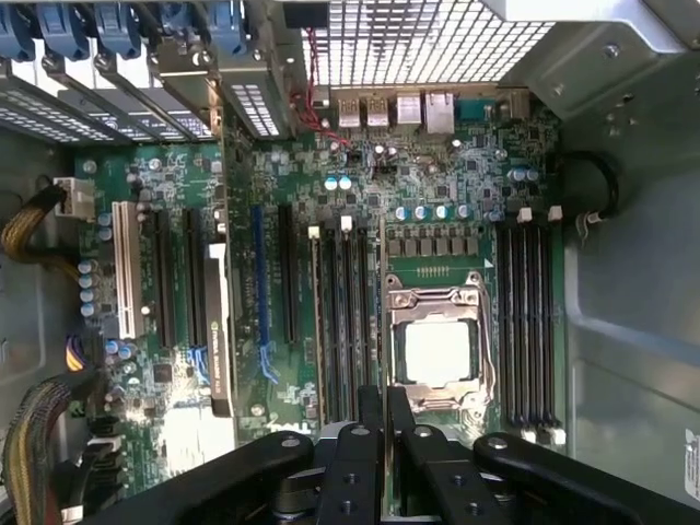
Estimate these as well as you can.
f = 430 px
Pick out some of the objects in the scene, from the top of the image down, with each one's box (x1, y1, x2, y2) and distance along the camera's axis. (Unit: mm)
- blue plastic latch: [208, 0, 246, 55]; 153 mm
- blue plastic latch: [94, 2, 141, 59]; 154 mm
- blue plastic latch: [36, 3, 90, 61]; 154 mm
- red wire: [291, 28, 350, 145]; 268 mm
- green motherboard: [75, 113, 564, 494]; 285 mm
- white expansion slot: [112, 201, 144, 339]; 265 mm
- black RAM slot: [278, 205, 299, 343]; 283 mm
- blue expansion slot: [252, 205, 279, 384]; 279 mm
- black RAM slot: [183, 209, 207, 347]; 275 mm
- black RAM slot: [152, 210, 177, 348]; 273 mm
- black RAM slot: [525, 224, 545, 424]; 292 mm
- black RAM slot: [497, 226, 520, 427]; 291 mm
- black RAM slot: [511, 228, 529, 427]; 292 mm
- black RAM slot: [358, 229, 374, 385]; 287 mm
- black RAM slot: [540, 229, 557, 424]; 289 mm
- black RAM slot: [324, 230, 345, 421]; 286 mm
- black RAM slot: [341, 233, 358, 420]; 281 mm
- black RAM slot: [311, 238, 335, 424]; 279 mm

